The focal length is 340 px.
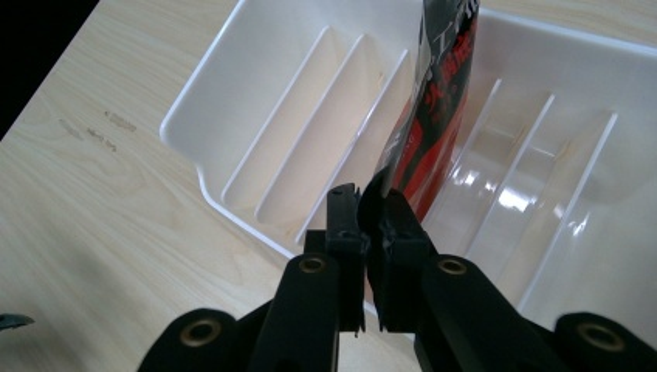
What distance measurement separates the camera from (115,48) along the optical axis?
14.01 inches

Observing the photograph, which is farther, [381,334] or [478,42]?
[381,334]

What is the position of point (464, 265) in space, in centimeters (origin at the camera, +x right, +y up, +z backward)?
(2.8, -1.7, -7.0)

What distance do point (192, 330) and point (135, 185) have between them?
0.29m

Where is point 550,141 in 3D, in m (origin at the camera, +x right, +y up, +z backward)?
(0.128, 0.025, -0.193)

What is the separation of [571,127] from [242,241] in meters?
0.22

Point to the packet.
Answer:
(437,117)

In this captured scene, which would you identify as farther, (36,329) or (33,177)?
(33,177)

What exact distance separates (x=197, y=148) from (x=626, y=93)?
8.40 inches

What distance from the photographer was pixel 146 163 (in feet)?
0.99

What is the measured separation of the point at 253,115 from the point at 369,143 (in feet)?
0.26

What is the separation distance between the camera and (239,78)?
20.5 cm

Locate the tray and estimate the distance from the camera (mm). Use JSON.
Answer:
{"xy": [208, 99], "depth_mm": 196}

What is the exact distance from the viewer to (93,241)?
297 mm

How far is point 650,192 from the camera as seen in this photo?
0.17m

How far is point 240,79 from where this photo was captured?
206mm

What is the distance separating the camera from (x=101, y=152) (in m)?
0.32

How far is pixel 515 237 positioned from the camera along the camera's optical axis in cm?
19.9
